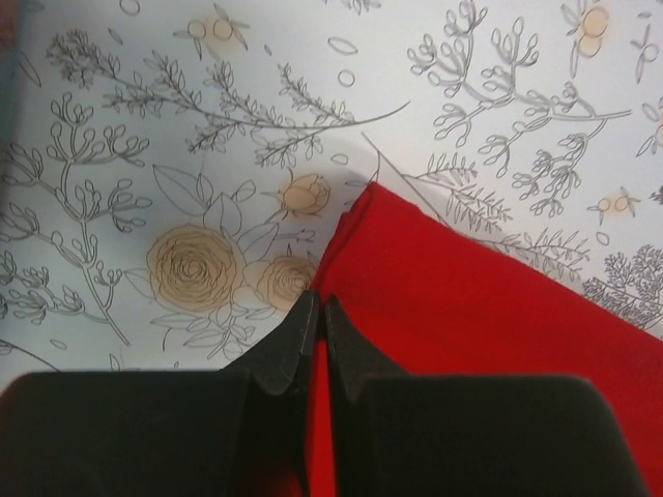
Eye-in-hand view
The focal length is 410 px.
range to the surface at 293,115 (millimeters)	155
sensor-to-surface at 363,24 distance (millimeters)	148
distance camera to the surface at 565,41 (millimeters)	159
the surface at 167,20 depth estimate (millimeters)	140
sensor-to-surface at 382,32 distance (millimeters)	150
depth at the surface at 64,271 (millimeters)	164
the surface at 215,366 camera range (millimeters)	186
